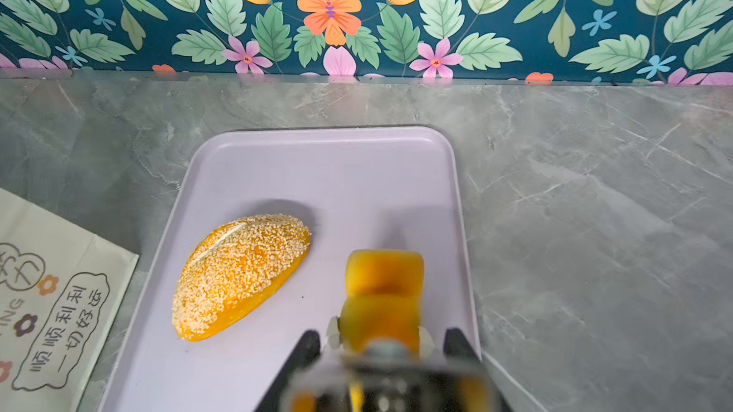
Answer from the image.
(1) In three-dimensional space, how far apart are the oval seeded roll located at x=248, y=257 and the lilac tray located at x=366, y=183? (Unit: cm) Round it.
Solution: 13 cm
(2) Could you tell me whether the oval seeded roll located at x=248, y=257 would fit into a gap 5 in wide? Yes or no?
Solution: Yes
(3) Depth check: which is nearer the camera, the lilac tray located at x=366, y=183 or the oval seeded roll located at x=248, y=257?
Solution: The oval seeded roll
